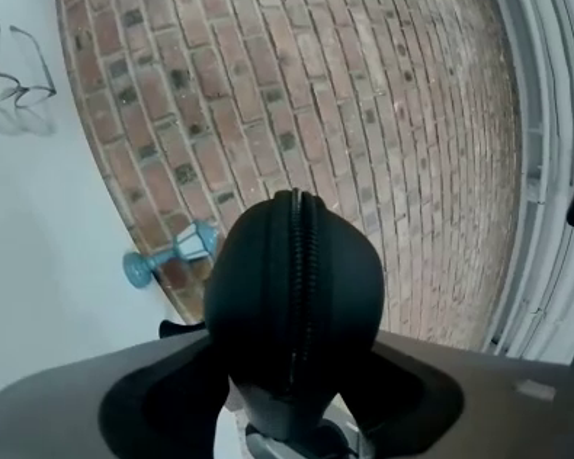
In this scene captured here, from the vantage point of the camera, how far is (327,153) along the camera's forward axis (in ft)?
1.650

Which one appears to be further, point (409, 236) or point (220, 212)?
point (409, 236)

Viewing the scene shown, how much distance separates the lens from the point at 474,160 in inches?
27.55

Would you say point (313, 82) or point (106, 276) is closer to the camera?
point (106, 276)

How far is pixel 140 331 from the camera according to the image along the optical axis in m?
0.315

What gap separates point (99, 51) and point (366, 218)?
0.758 m

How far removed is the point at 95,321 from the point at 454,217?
105.7 cm

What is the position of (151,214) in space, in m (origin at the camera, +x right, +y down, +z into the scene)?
(-0.287, -0.031, 0.420)

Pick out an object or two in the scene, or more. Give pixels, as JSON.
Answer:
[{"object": "case", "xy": [295, 278]}]

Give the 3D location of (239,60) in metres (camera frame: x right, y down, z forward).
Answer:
(-0.097, -0.349, 0.376)

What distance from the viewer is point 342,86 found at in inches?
18.11

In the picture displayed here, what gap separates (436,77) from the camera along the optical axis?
0.533 metres

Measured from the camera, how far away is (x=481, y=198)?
78.7 cm

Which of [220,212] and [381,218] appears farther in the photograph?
[381,218]

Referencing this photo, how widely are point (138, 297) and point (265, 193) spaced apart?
338 mm

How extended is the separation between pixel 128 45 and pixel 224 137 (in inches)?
11.22

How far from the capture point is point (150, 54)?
315 millimetres

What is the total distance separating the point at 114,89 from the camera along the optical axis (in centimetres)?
31.4
